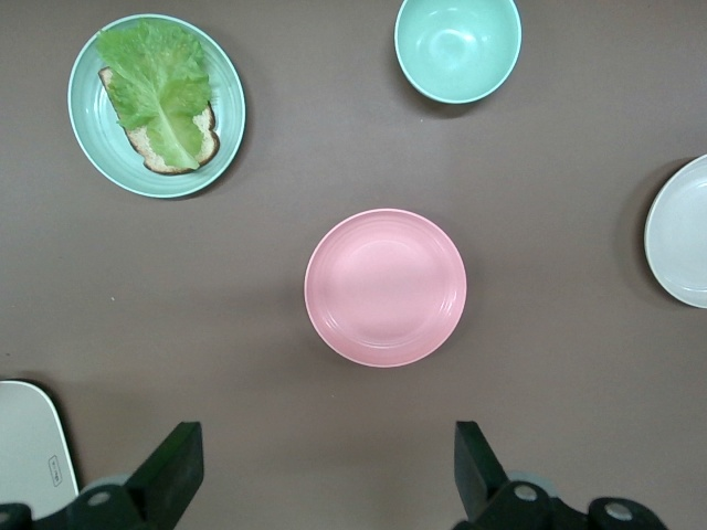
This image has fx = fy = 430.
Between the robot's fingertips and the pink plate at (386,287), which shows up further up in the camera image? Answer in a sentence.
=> The pink plate at (386,287) is further up in the camera image.
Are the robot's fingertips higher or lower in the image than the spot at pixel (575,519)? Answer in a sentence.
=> In the image, the robot's fingertips appear higher than the spot at pixel (575,519).
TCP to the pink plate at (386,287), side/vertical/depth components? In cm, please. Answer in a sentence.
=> The three-part move needed to put the fingertips on the pink plate at (386,287) is 4.6 cm right, 0.6 cm up and 38.1 cm forward.
